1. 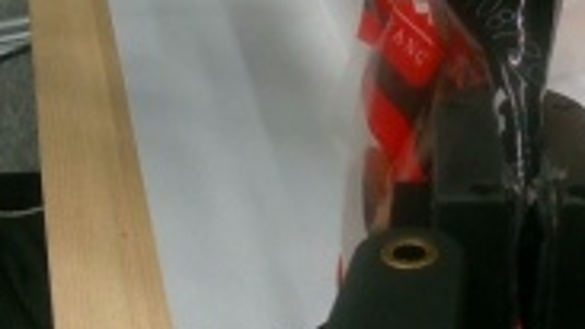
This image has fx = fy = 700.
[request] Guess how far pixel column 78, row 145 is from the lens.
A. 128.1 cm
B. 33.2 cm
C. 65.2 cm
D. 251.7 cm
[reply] B. 33.2 cm
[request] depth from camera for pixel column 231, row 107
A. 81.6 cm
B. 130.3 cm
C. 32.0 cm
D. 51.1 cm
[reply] C. 32.0 cm
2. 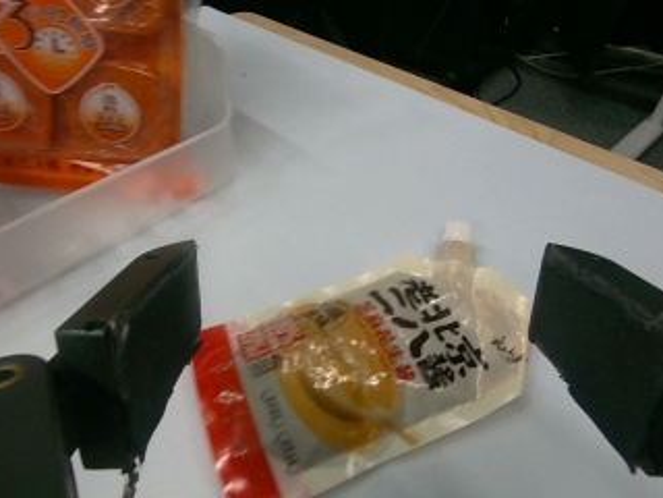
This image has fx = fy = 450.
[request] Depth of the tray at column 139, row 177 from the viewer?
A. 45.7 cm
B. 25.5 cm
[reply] B. 25.5 cm
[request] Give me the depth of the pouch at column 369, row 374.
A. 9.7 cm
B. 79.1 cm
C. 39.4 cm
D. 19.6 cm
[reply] D. 19.6 cm
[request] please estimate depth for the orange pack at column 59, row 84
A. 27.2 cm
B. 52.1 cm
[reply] A. 27.2 cm
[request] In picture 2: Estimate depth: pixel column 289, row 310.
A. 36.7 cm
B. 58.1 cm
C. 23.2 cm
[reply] C. 23.2 cm
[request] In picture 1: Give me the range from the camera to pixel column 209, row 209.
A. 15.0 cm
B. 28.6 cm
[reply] B. 28.6 cm
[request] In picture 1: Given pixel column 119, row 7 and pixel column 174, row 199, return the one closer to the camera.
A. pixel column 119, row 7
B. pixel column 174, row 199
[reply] B. pixel column 174, row 199
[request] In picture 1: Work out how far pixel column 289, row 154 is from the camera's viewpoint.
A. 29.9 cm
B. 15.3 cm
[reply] A. 29.9 cm
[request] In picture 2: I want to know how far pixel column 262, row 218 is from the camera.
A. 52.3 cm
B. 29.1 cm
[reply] B. 29.1 cm
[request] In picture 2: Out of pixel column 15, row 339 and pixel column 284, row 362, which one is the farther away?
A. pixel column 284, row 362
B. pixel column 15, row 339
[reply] B. pixel column 15, row 339
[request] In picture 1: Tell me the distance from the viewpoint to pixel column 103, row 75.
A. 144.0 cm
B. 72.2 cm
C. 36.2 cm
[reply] C. 36.2 cm
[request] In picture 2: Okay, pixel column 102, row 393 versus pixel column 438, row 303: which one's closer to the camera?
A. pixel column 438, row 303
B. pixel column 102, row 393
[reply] B. pixel column 102, row 393
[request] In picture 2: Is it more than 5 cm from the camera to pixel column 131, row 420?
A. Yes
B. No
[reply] A. Yes
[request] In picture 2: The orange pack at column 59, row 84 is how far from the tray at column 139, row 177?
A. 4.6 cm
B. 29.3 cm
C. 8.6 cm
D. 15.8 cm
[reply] C. 8.6 cm
